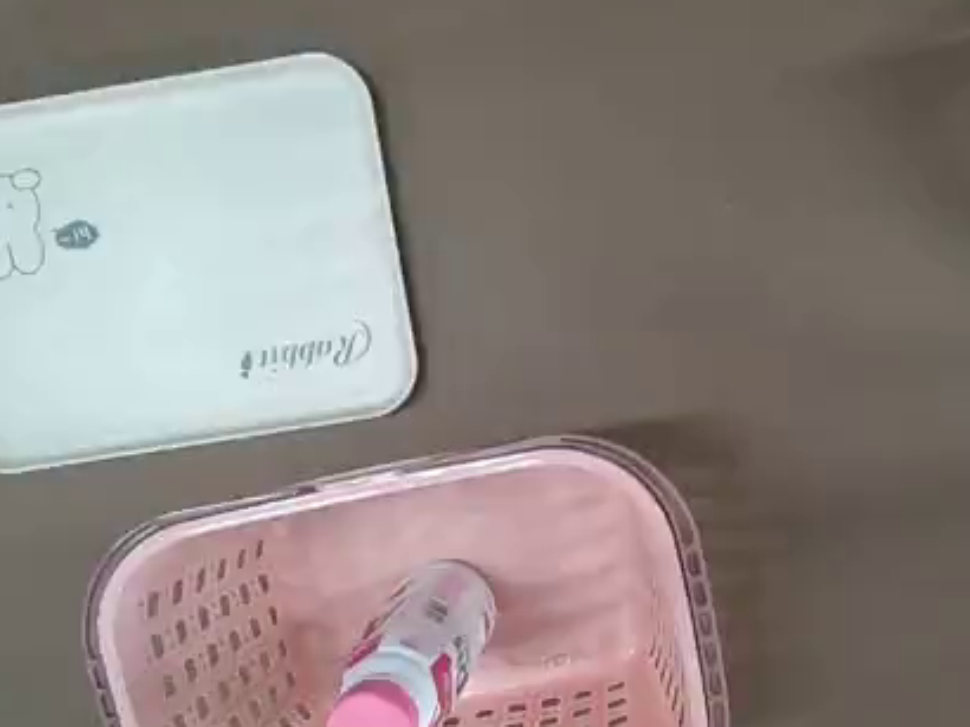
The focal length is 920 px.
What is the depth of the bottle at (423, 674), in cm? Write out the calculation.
True size ≈ 5.6 cm
Opposite edges: (362, 639), (458, 695)
Apparent size = sqrt((458 - 362)^2 + (695 - 639)^2) = 111 px
Depth = focal length * true size / apparent size = 920 * 5.6 / 111 = 46.4 cm
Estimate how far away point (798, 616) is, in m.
0.61
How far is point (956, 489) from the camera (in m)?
0.59
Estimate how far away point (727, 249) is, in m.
0.57
